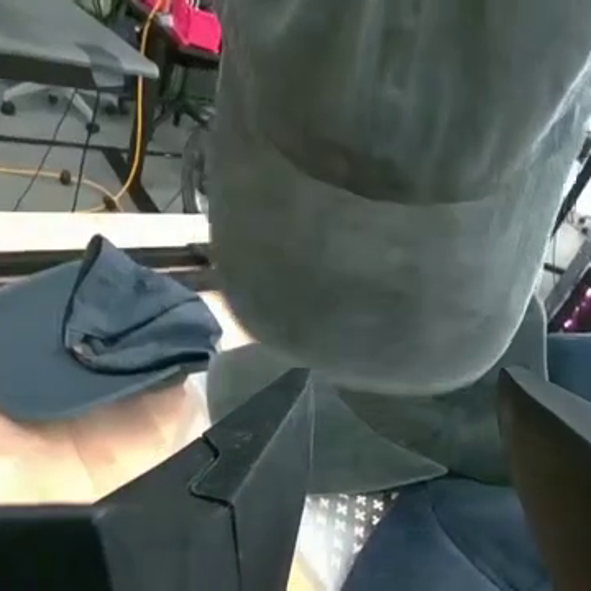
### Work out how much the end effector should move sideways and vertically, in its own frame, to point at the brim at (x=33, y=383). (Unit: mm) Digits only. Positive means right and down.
-291, 171

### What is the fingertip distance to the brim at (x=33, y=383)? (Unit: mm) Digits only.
448

